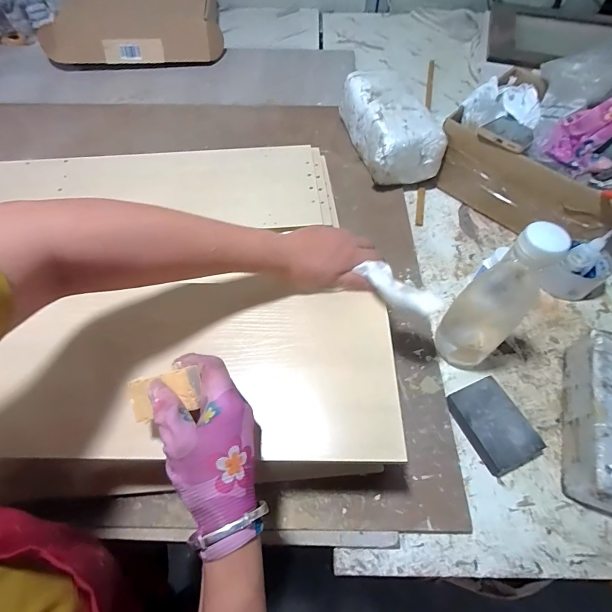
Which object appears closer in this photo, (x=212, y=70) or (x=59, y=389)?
(x=59, y=389)

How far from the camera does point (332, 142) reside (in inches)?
29.01

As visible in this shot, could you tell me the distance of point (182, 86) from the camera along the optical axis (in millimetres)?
922

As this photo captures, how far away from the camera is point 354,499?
0.394 metres

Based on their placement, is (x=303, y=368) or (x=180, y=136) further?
(x=180, y=136)

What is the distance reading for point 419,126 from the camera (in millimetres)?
602

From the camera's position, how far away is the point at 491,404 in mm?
442

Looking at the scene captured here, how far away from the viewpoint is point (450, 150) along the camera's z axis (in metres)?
0.622

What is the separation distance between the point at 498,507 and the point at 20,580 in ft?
1.443

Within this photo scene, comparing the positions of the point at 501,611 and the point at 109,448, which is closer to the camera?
the point at 109,448

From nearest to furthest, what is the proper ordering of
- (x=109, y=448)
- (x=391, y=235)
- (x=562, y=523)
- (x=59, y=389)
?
(x=109, y=448)
(x=59, y=389)
(x=562, y=523)
(x=391, y=235)

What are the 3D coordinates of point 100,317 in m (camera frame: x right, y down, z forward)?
(-0.228, 0.013, 0.391)

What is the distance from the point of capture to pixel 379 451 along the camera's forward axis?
318mm

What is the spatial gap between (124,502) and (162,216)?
0.316 m

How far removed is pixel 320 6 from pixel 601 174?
93.1 centimetres

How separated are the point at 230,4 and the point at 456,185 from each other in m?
0.934

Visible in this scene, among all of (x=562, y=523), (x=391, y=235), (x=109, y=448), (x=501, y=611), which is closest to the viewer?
(x=109, y=448)

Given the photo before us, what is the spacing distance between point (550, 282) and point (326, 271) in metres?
0.392

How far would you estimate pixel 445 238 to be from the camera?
62.5 centimetres

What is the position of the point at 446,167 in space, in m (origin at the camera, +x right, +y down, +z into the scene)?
(0.259, -0.255, 0.649)

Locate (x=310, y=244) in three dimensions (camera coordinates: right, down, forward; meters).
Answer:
(0.005, -0.066, 0.379)

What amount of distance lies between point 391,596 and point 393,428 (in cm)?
106.9

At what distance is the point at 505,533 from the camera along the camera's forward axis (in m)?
0.391
